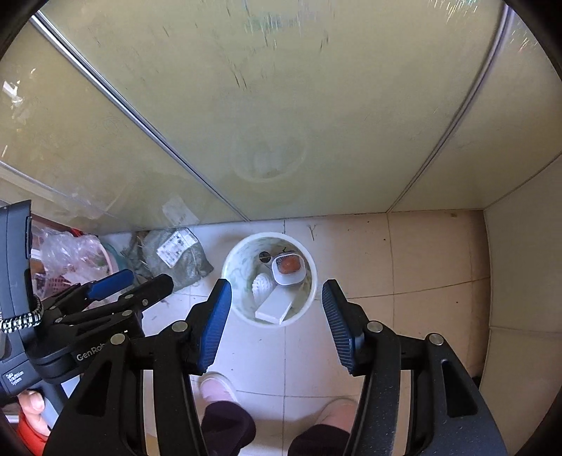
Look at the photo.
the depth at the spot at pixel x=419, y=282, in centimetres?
roughly 44.7 cm
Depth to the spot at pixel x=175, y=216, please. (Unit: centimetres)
roughly 46.5 cm
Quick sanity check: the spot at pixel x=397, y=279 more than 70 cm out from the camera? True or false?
false
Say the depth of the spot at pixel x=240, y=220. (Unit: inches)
roughly 20.0 in
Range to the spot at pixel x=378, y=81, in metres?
roughly 0.122 m
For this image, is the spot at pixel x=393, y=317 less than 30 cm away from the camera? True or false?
false
